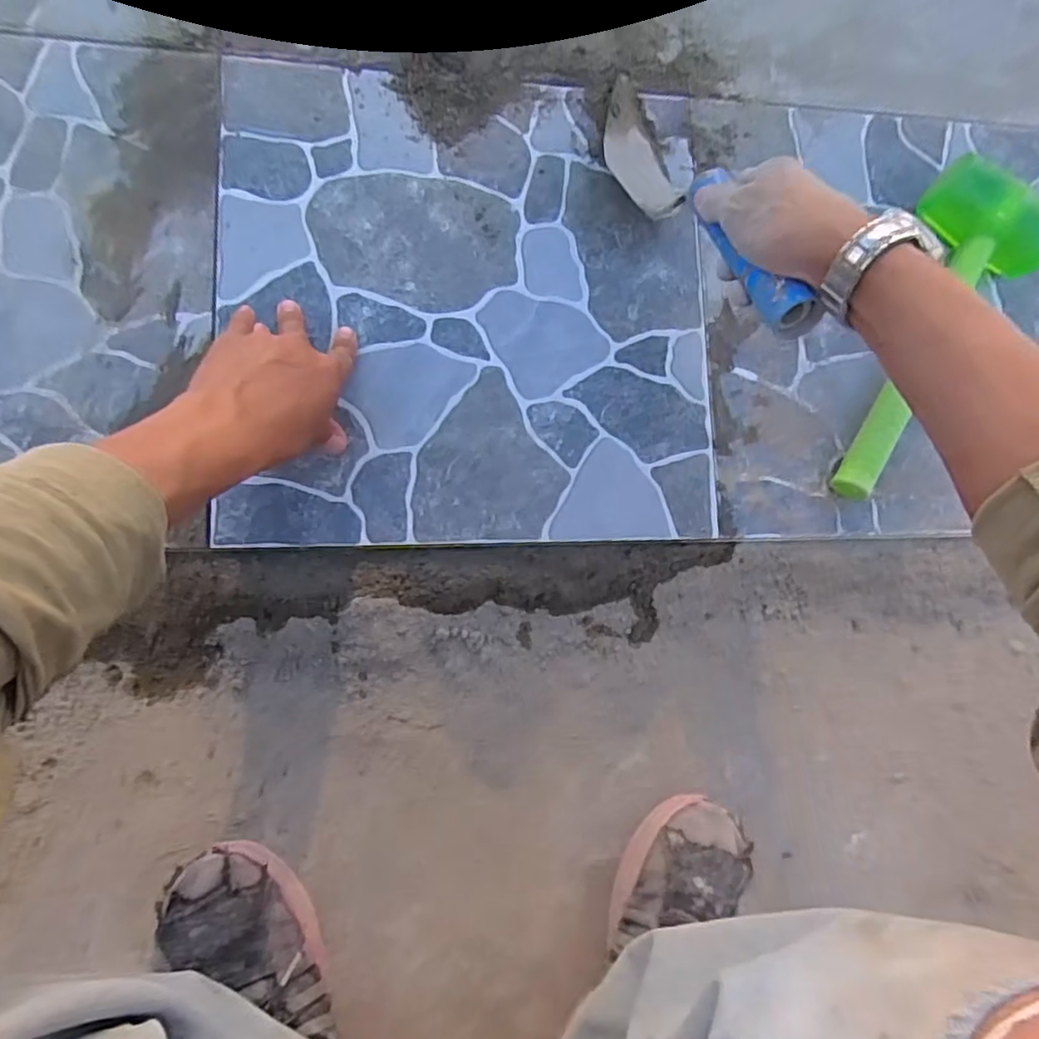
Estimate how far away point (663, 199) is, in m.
0.461
